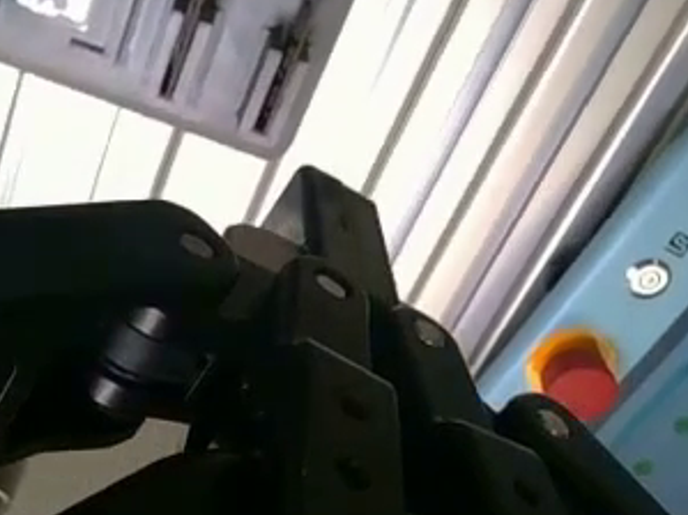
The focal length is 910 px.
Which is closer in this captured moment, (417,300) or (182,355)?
(182,355)

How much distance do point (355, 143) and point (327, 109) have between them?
0.018 metres

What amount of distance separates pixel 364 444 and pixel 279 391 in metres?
0.011

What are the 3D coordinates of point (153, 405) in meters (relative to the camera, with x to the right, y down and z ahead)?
(-0.023, 0.018, 0.107)

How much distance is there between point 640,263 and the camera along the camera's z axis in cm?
35.7

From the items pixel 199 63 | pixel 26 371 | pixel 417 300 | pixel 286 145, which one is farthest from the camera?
pixel 417 300

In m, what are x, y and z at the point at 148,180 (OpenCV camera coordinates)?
(-0.079, -0.031, 0.364)

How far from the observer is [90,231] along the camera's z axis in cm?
10.3

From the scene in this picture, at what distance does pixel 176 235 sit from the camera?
11.1 centimetres

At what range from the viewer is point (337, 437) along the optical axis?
86 millimetres

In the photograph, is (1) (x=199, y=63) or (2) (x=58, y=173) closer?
(1) (x=199, y=63)

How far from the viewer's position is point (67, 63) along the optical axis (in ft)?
1.076

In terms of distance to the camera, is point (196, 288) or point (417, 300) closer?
point (196, 288)

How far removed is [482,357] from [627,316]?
0.071 metres

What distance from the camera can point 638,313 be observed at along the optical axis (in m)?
0.367

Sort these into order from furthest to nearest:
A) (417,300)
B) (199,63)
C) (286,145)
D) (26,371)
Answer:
(417,300), (286,145), (199,63), (26,371)

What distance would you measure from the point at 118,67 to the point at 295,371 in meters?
0.261

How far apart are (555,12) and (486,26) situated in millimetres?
26

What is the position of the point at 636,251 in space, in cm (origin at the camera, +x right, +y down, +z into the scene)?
(11.1, -0.2, 35.5)

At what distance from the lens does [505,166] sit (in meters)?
0.370

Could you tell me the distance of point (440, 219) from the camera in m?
0.380

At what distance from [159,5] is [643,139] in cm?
19.5

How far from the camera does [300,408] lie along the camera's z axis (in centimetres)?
8.8
